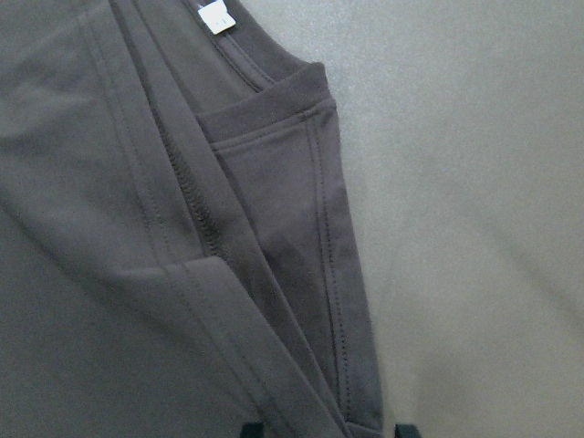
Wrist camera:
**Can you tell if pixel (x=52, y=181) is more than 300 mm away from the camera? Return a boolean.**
False

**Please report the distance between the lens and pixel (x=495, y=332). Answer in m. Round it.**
Depth: 0.16 m.

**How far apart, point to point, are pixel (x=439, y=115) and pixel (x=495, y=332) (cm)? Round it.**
I'd say 9 cm.

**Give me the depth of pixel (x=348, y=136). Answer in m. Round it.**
Its depth is about 0.19 m.

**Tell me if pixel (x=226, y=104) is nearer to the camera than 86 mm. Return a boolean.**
False

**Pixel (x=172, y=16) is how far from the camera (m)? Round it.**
That's 0.21 m.

